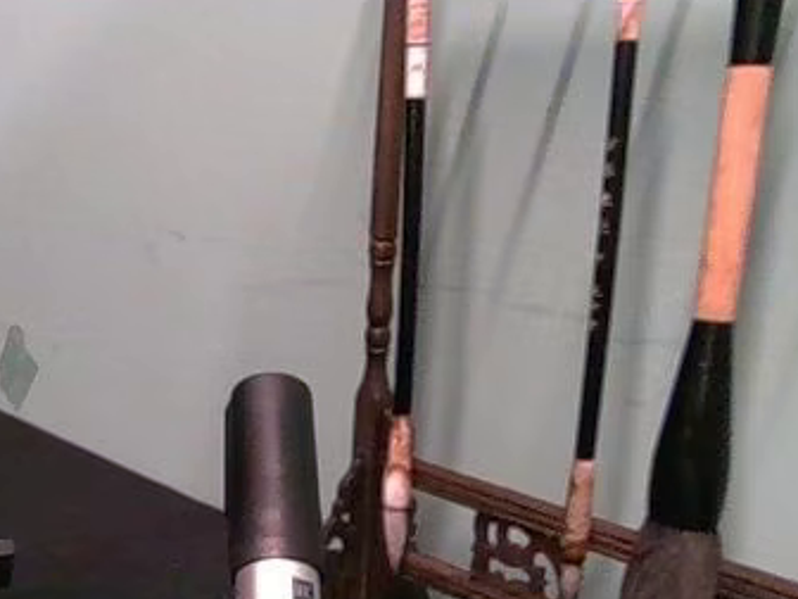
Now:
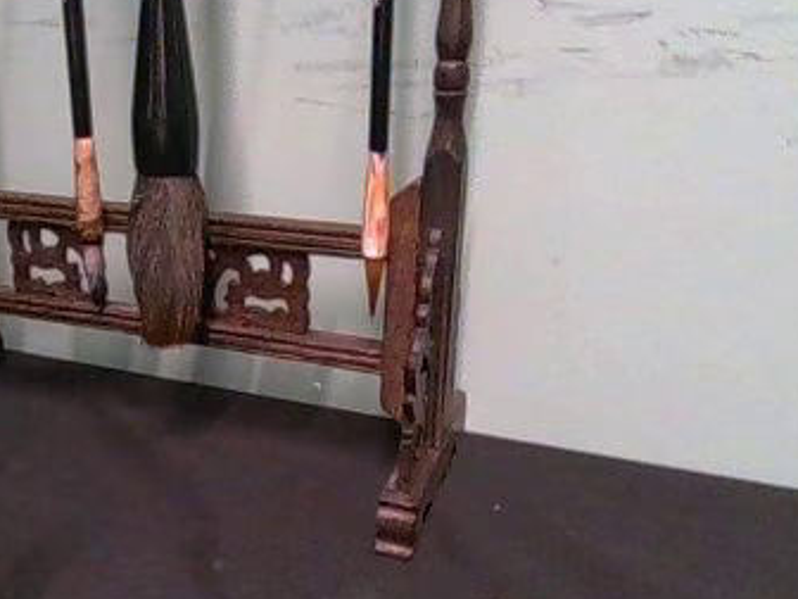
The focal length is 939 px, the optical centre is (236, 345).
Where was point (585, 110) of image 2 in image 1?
out of view
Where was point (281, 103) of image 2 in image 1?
out of view
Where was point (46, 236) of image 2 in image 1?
[514, 534]
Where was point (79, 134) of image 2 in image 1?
[581, 455]
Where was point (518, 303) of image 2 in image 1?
out of view
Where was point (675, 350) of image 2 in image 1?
out of view
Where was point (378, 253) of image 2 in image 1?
out of view
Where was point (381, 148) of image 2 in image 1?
out of view
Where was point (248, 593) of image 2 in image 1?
out of view
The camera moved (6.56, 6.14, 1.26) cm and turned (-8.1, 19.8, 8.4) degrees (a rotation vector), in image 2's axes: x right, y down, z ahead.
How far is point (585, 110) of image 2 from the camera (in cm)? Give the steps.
In image 1: out of view, so can't triangulate
Depth ≈ 34.8 cm
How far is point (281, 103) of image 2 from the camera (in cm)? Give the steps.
In image 1: out of view, so can't triangulate
Depth ≈ 40.0 cm
